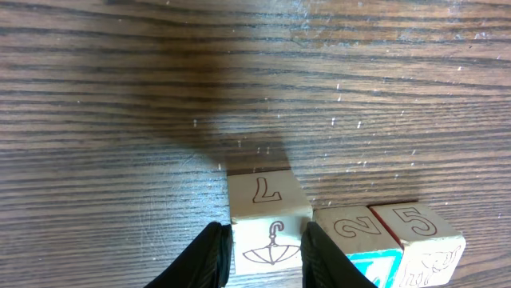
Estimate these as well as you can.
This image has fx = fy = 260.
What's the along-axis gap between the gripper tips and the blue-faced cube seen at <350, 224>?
about 0.024 m

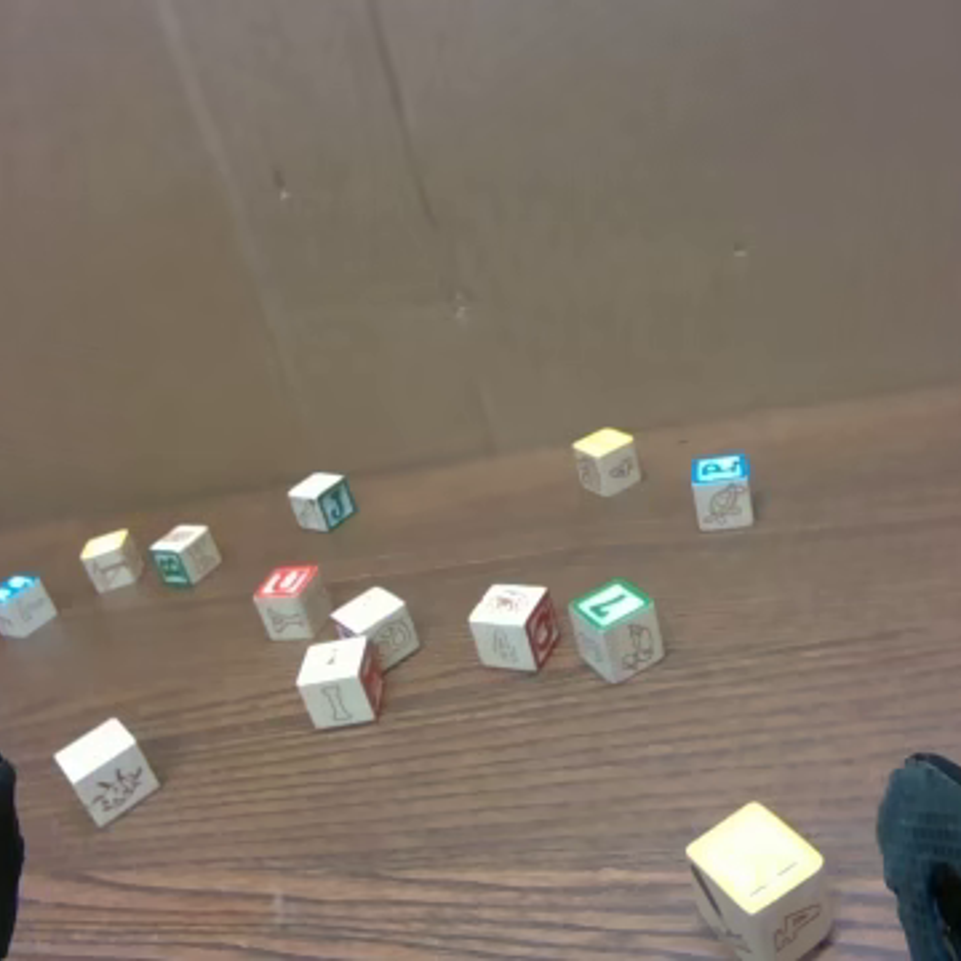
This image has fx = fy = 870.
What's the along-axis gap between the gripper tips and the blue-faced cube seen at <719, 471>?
about 0.364 m

